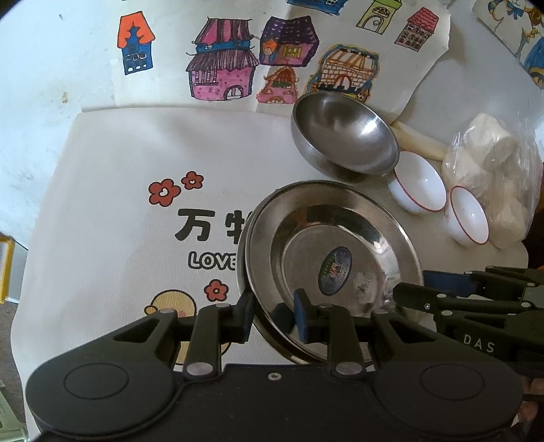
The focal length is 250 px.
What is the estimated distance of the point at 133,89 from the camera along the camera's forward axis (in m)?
0.236

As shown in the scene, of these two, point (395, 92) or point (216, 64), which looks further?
point (395, 92)

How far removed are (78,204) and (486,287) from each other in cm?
37.4

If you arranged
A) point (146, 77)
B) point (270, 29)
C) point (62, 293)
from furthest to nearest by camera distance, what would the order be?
1. point (146, 77)
2. point (270, 29)
3. point (62, 293)

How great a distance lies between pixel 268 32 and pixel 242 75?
63 mm

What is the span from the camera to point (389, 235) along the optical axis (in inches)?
8.55

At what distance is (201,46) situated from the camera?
20.4 cm

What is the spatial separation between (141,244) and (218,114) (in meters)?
0.179

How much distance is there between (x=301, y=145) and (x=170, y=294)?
0.178 m

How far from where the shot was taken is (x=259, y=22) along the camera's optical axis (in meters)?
0.185

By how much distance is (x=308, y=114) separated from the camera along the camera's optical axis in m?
0.250

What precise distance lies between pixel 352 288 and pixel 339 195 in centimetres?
8.1

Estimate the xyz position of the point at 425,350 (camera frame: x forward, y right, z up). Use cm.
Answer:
(6.2, 4.6, -3.5)

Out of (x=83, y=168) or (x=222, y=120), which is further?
(x=222, y=120)

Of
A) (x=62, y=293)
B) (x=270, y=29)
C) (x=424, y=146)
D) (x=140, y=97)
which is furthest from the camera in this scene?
(x=424, y=146)

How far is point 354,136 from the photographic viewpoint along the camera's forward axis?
268mm

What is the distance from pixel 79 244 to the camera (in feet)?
0.604

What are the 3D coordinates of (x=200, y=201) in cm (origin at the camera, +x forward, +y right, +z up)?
(22.9, -6.9, 3.2)

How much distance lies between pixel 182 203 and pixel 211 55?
164 millimetres

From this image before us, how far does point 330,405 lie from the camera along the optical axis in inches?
1.85

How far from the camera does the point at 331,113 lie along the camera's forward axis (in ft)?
0.857

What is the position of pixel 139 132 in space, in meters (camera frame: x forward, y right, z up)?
(0.244, -0.154, 0.117)

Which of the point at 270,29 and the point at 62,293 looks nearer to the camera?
the point at 62,293
